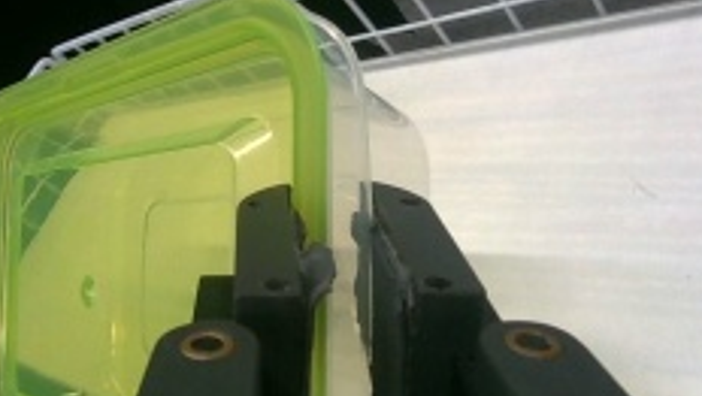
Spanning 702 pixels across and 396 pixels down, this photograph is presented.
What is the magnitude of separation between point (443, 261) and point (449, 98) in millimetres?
137

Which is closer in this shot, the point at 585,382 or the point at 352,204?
the point at 585,382

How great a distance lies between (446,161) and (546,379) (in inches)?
5.42

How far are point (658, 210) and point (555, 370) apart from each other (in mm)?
100

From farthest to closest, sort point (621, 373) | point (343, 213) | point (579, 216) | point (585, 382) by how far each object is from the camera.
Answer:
point (579, 216) > point (621, 373) > point (343, 213) > point (585, 382)

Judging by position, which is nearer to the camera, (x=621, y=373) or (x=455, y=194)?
(x=621, y=373)

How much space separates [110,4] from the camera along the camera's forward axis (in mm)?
1296

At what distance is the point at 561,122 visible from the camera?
186 millimetres

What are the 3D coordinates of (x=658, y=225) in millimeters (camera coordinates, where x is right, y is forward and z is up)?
(67, 155, -6)

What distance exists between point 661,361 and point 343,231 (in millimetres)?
75

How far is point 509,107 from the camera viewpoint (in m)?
0.20

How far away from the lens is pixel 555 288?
6.27 inches

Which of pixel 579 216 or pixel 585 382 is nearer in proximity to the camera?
pixel 585 382

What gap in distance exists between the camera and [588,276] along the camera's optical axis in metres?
0.16

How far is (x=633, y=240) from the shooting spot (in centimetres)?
15.6

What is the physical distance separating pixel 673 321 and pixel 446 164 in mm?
79

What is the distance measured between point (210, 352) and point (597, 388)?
0.04 meters

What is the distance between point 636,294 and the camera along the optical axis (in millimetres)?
148

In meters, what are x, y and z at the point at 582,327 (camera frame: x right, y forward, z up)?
(0.050, 0.150, -0.028)

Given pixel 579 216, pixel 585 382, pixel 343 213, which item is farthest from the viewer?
pixel 579 216

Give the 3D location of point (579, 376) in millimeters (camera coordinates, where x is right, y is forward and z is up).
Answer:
(23, 69, -18)

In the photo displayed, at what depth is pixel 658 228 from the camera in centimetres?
15.4

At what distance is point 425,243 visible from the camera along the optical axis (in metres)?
0.09
